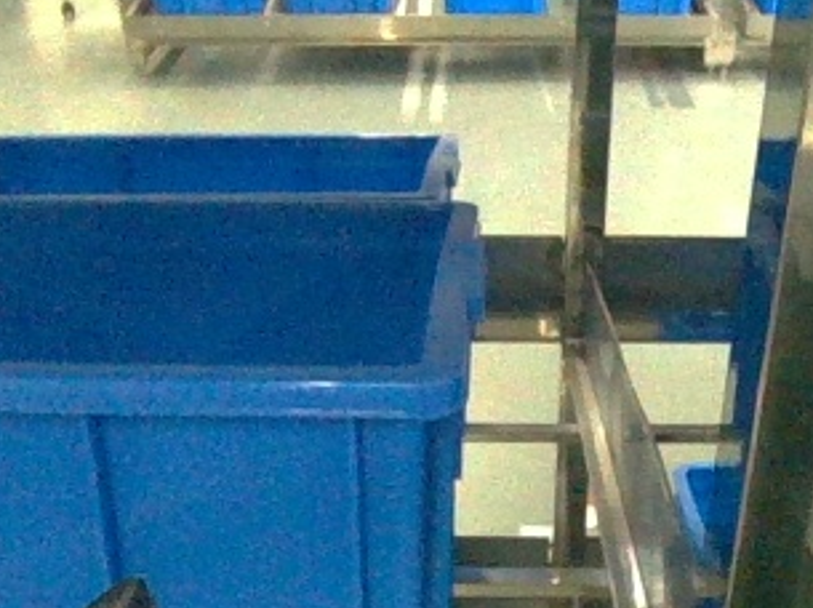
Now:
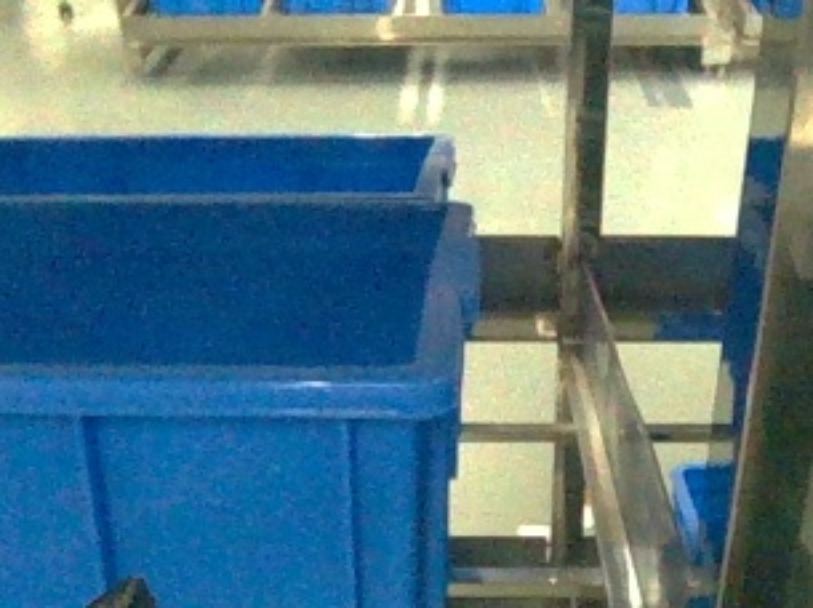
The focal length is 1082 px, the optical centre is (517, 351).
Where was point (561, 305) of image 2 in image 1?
[565, 306]
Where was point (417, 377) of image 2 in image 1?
[422, 377]
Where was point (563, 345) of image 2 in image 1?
[567, 345]
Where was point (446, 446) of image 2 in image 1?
[452, 446]
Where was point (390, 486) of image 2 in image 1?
[396, 486]
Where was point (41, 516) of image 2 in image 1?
[46, 515]
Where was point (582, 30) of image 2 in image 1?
[587, 31]
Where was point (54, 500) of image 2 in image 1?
[60, 499]
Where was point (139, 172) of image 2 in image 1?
[143, 171]
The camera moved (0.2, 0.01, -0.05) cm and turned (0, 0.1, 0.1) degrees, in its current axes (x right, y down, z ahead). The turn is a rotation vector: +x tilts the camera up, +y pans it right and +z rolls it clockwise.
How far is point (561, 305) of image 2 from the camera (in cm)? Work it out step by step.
In image 1: (565, 306)
Lens distortion: small
Without the rotation = (565, 306) rotated by (0, -0.1, -0.1) degrees = (563, 306)
Shift in x = 563 - 561 = 2 px, too small to triangulate
Depth: about 108.2 cm
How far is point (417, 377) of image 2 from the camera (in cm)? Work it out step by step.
In image 1: (422, 377)
Lens distortion: small
Without the rotation = (422, 377) rotated by (0, -0.1, -0.1) degrees = (420, 377)
Shift in x = 420 - 417 = 3 px, too small to triangulate
Depth: about 39.4 cm
